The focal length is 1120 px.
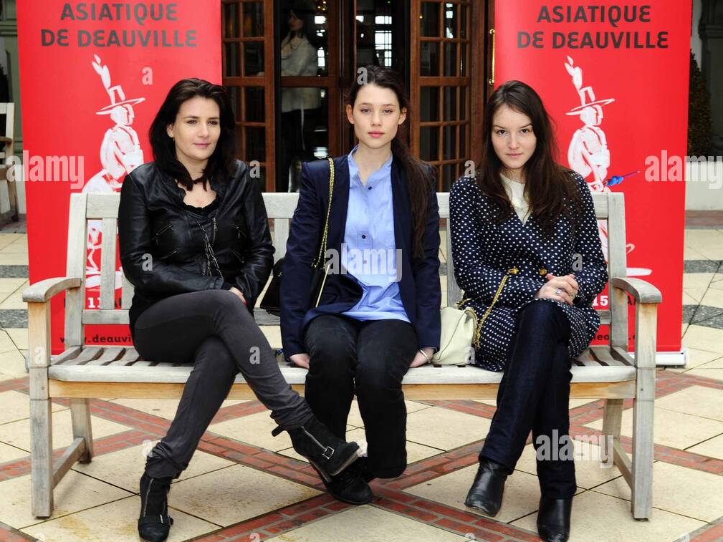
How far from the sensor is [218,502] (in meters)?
3.78

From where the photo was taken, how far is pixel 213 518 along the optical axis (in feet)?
11.9

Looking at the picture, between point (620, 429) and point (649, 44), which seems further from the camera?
point (649, 44)

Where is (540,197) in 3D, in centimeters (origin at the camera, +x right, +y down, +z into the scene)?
(61, -25, 379)

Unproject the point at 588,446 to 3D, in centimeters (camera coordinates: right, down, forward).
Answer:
(89, 69, 435)

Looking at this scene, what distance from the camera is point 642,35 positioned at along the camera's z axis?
203 inches

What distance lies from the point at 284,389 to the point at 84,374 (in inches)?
25.7

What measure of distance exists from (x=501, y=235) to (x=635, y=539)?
108cm

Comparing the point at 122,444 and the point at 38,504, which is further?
the point at 122,444

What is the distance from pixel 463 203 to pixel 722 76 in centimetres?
893

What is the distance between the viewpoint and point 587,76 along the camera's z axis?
520cm

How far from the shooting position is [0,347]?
5.91 metres

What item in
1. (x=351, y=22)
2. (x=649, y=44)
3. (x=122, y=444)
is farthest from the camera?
(x=351, y=22)

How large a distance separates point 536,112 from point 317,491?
150 cm

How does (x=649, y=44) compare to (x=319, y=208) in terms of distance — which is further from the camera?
(x=649, y=44)

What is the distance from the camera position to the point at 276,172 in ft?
25.8

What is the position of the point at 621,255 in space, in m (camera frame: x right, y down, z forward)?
(0.94, -0.05, 4.06)

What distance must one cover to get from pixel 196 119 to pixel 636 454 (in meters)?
1.82

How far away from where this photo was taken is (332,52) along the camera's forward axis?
403 inches

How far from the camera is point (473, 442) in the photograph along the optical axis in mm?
4407

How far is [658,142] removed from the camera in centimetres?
524

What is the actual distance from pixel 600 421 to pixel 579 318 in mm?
1178

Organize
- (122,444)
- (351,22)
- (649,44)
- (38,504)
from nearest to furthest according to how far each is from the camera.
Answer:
(38,504)
(122,444)
(649,44)
(351,22)
